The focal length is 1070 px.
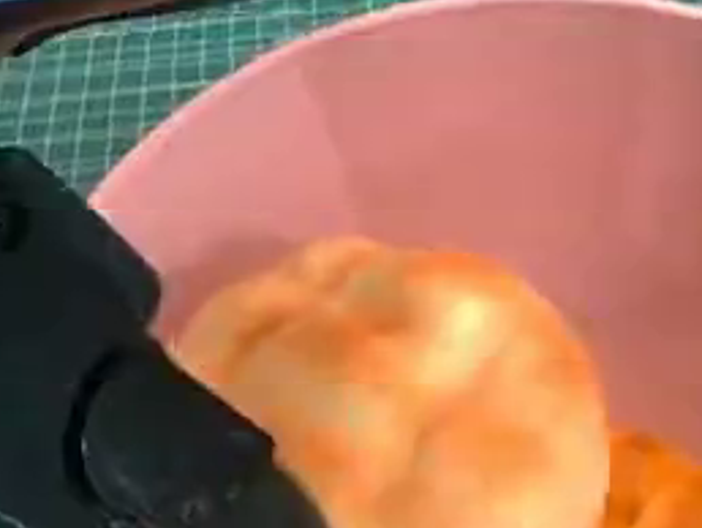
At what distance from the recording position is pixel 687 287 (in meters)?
0.262

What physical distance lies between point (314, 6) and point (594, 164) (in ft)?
0.523

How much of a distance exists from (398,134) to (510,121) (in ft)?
0.090

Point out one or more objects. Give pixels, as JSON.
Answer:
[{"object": "golden bread roll", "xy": [412, 453]}]

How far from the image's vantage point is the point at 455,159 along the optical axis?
0.843ft

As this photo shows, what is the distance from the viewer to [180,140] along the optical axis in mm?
215

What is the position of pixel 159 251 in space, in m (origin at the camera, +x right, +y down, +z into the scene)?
(-0.037, -0.003, 0.213)

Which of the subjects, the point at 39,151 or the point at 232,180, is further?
the point at 39,151

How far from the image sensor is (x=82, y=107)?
359 millimetres

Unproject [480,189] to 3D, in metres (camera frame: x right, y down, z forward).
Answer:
(0.032, -0.019, 0.262)

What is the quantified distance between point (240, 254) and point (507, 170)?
2.78 inches

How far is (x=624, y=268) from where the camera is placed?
26.7cm

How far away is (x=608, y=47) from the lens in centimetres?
23.9

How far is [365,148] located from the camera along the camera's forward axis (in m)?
0.247

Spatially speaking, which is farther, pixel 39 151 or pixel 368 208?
pixel 39 151

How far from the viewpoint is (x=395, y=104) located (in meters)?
0.245
